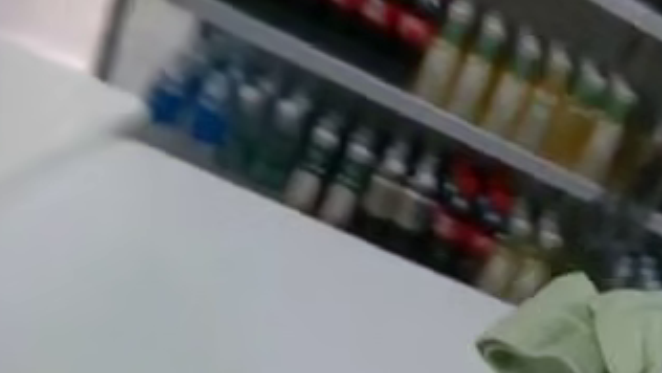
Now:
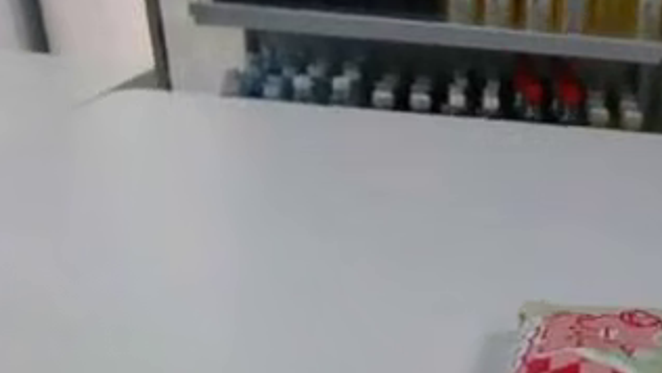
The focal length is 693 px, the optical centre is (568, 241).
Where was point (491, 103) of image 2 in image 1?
[426, 179]
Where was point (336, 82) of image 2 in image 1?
[284, 106]
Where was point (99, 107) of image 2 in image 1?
[95, 151]
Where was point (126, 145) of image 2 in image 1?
[122, 216]
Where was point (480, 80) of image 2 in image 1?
[421, 150]
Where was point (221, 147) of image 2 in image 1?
[213, 246]
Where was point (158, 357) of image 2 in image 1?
out of view
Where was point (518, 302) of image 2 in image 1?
out of view
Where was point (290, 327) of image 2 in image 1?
out of view
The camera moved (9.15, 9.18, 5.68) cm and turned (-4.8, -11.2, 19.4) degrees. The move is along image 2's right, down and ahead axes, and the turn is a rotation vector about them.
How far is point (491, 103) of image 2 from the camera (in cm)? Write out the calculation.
In image 1: (426, 179)
Lens distortion: small
Without the rotation = (426, 179) rotated by (4.8, 11.2, -19.4) degrees = (538, 151)
Shift in y = 151 - 103 = 48 px
Pixels from centre = 151 - 241 = -90 px
Depth = (focal length × move down - pixels from centre × move ahead) / shift = (693 × 9.18 - (-90) × 5.68) / 48 = (6361.74 - (-511.2)) / 48 = 6872.94 / 48 = 143.2 cm
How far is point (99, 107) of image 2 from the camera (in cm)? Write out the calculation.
In image 1: (95, 151)
Lens distortion: small
Without the rotation = (95, 151) rotated by (4.8, 11.2, -19.4) degrees = (257, 231)
Shift in x = 257 - 99 = 158 px
Pixels from centre = 257 - 568 = -311 px
Depth = (focal length × move right - pixels from centre × move ahead) / shift = (693 × 9.15 - (-311) × 5.68) / 158 = (6340.95 - (-1766.48)) / 158 = 8107.43 / 158 = 51.3 cm
